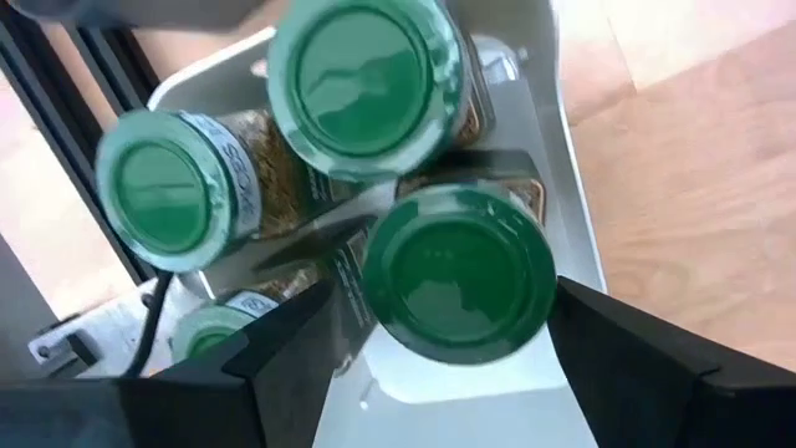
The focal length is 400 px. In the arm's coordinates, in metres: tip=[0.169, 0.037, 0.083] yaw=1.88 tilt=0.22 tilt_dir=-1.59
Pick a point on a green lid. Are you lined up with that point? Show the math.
Green lid: at (460, 271)
Going straight down, the gripper lands at: (438, 298)
Error right in the image ~ 0.007 m
Error up in the image ~ 0.017 m
Image right, in the arm's axes = (cos(yaw), sin(yaw)) = (cos(1.88), sin(1.88)) = (-0.304, 0.953)
Image up, in the arm's axes = (-sin(yaw), cos(yaw)) = (-0.953, -0.304)
Move = error right * image right + error up * image up = 0.007 * (-0.304, 0.953) + 0.017 * (-0.953, -0.304) = (-0.018, 0.002) m
Target = tip + move = (0.169, 0.037) + (-0.018, 0.002) = (0.151, 0.039) m
Distance to move = sqrt((-0.018)**2 + 0.002**2) = 0.018 m
Lined up (within 0.02 m)? 0.018 < 0.02, so yes
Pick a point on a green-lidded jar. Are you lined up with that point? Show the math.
Green-lidded jar: at (371, 74)
Going straight down, the gripper lands at: (438, 298)
Error right in the image ~ -0.012 m
Error up in the image ~ 0.056 m
Image right, in the arm's axes = (cos(yaw), sin(yaw)) = (cos(1.88), sin(1.88)) = (-0.304, 0.953)
Image up, in the arm's axes = (-sin(yaw), cos(yaw)) = (-0.953, -0.304)
Move = error right * image right + error up * image up = -0.012 * (-0.304, 0.953) + 0.056 * (-0.953, -0.304) = (-0.050, -0.028) m
Target = tip + move = (0.169, 0.037) + (-0.050, -0.028) = (0.119, 0.009) m
Distance to move = sqrt((-0.050)**2 + (-0.028)**2) = 0.057 m
Lined up (within 0.02 m)? 0.057 >= 0.02, so no
